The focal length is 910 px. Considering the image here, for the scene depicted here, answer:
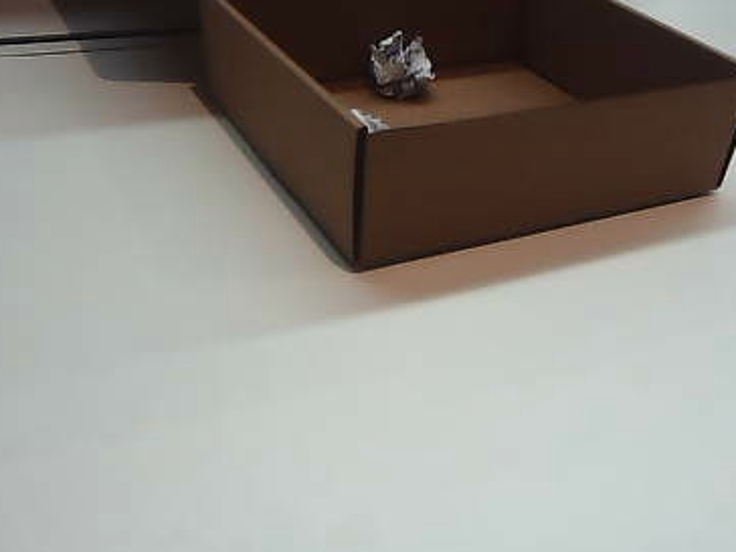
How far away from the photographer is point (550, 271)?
390mm

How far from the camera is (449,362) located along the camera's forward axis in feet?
1.098

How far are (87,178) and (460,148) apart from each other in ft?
0.585

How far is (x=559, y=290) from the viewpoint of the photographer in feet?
1.241

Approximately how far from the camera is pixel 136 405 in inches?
12.12

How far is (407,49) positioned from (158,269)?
9.06 inches

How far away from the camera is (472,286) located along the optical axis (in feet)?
1.239

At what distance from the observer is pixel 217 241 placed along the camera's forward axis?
396 millimetres

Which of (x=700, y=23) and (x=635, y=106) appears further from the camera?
(x=700, y=23)

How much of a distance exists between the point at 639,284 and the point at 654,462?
10.9 centimetres

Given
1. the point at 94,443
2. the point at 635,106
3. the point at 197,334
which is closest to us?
the point at 94,443

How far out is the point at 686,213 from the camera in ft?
1.437

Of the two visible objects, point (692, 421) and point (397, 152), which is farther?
point (397, 152)

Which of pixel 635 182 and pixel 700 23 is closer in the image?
pixel 635 182

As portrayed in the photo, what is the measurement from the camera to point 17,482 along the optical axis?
0.278 m

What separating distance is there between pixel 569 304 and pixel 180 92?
26.5cm

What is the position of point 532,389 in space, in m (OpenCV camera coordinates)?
(0.059, 0.041, 0.325)

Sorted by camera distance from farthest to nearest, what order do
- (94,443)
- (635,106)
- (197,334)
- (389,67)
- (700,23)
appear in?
1. (700,23)
2. (389,67)
3. (635,106)
4. (197,334)
5. (94,443)

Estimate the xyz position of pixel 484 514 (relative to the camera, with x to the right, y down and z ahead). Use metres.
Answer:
(0.035, 0.073, 0.274)

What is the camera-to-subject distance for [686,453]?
301 mm

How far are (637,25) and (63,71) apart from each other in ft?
1.042

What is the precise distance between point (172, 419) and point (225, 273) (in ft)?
0.287

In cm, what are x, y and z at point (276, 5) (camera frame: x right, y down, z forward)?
(-4.9, -14.6, 50.7)
